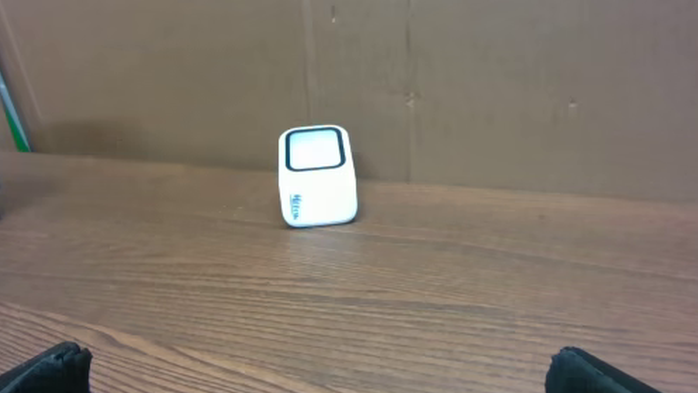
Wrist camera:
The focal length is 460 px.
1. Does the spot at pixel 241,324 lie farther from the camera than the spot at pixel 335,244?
No.
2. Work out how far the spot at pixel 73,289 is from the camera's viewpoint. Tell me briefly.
Maybe 450 mm.
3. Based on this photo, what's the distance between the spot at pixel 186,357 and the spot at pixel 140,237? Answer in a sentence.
My estimate is 238 mm.
